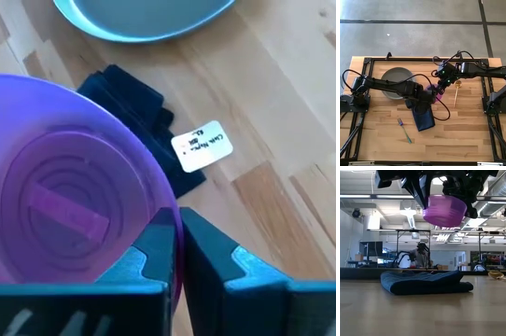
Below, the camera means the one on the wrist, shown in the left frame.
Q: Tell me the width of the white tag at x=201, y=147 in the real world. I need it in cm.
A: 3.5
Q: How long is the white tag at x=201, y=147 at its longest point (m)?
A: 0.050
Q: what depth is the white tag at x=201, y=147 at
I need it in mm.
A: 283
